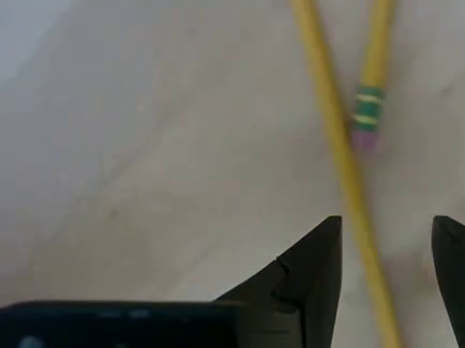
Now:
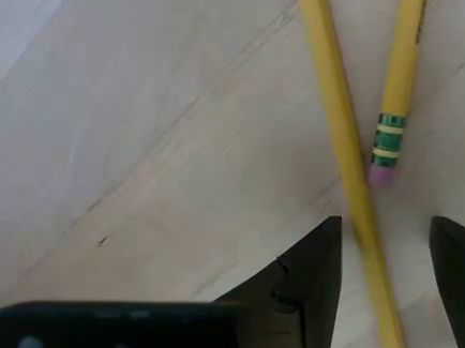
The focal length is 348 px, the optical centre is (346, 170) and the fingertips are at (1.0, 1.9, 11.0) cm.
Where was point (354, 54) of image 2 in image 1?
[337, 34]
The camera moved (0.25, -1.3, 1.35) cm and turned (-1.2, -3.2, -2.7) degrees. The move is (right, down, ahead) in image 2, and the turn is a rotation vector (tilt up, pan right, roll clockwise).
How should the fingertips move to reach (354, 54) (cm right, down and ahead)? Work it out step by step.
Match in image 1: (337, 34)
Lens distortion: small
Corrected for the turn = (337, 34) rotated by (1.2, 3.2, 2.7) degrees = (363, 26)
Disparity in y = 26 - 54 = -28 px
Pixels from centre = 26 - 170 = -144 px
Depth = (focal length * move down - pixels from centre * move ahead) / disparity = (348 * (-1.3) - (-144) * 1.35) / (-28) = (-452.4 - (-194.4)) / (-28) = -258 / (-28) = 9.2 cm
Right of the camera = (x - centre x) * depth / focal length = (354 - 346) * 9.2 / 348 = 0.2 cm
Down from the camera = (y - centre y) * depth / focal length = (54 - 170) * 9.2 / 348 = -3.1 cm
From the fingertips = (right, down, depth) - fingertips = (0.2, -3.1, 9.2) - (1.0, 1.9, 11.0) = (-0.8, -5.0, -1.8) cm
Is that point where the fingertips would close? no
